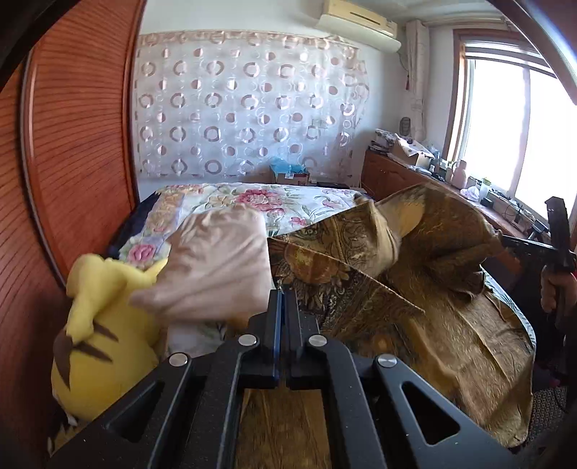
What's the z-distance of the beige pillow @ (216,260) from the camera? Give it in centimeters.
About 30.6 centimeters
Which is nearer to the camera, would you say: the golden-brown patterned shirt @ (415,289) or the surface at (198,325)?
The surface at (198,325)
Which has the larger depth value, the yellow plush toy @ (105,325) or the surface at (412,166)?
The surface at (412,166)
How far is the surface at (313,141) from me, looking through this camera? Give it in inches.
About 75.5 inches
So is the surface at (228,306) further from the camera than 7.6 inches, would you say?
Yes
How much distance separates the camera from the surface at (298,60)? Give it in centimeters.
About 146.2 centimeters
